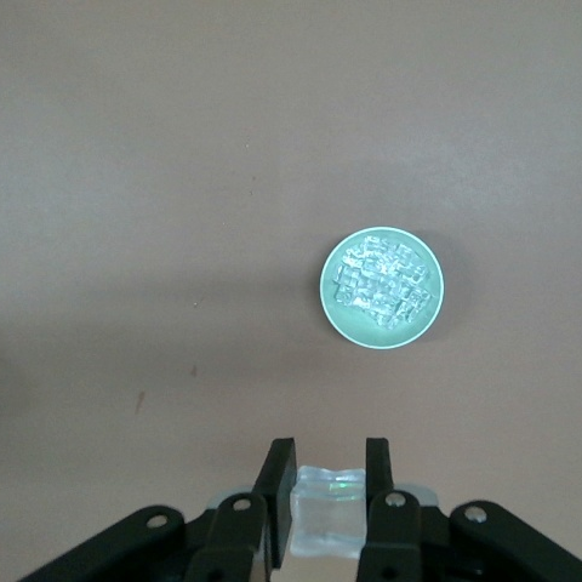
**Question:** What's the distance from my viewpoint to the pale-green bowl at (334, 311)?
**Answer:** Close to 53.6 centimetres.

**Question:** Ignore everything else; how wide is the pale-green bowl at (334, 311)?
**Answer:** Just about 14.0 centimetres.

